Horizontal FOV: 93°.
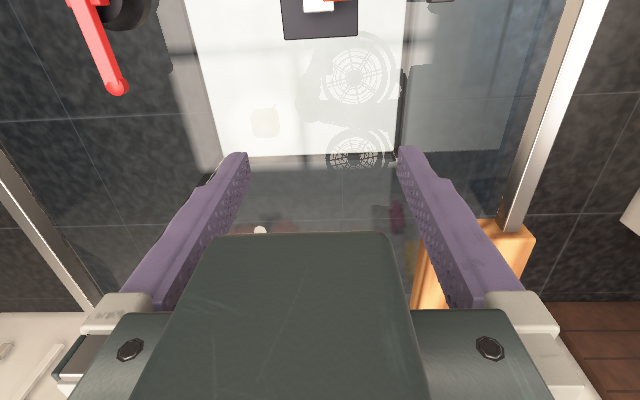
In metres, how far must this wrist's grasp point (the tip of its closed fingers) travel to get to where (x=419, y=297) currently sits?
0.47

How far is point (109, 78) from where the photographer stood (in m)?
0.34

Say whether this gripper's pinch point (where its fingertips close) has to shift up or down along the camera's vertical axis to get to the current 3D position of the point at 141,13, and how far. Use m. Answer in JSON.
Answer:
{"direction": "up", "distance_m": 0.196}

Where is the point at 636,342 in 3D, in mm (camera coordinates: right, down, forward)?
(1727, 778, 1655)

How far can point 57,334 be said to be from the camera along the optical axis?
198.1cm

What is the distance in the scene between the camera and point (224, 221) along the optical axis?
126 millimetres

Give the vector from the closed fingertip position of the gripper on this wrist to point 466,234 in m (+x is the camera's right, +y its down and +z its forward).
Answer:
(0.045, 0.032, -0.071)

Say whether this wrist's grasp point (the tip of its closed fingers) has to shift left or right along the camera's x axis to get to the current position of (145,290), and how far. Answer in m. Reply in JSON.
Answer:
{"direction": "left", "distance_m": 0.050}

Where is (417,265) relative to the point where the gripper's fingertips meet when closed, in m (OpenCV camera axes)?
(0.181, 0.143, 0.399)

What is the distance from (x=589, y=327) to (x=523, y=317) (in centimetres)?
235.6

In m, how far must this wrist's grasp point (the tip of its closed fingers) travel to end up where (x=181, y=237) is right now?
0.09

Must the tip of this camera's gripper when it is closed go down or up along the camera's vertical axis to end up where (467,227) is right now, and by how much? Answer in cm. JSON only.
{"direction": "down", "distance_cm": 3.0}

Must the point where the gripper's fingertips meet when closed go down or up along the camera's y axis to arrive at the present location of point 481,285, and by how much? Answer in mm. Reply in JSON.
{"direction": "down", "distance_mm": 43}

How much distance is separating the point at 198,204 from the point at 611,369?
89.24 inches

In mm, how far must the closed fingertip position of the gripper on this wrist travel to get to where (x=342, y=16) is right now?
270

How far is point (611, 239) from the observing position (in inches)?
63.69

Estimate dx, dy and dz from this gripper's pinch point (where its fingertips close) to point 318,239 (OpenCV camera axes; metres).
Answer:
(-0.002, 0.027, -0.118)

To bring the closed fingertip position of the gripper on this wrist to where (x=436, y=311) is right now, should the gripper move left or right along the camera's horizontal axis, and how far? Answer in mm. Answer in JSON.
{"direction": "right", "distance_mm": 22}

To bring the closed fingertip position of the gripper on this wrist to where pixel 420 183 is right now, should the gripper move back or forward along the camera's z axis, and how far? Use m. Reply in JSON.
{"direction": "back", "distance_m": 0.041}

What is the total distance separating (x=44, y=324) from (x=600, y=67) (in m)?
3.35
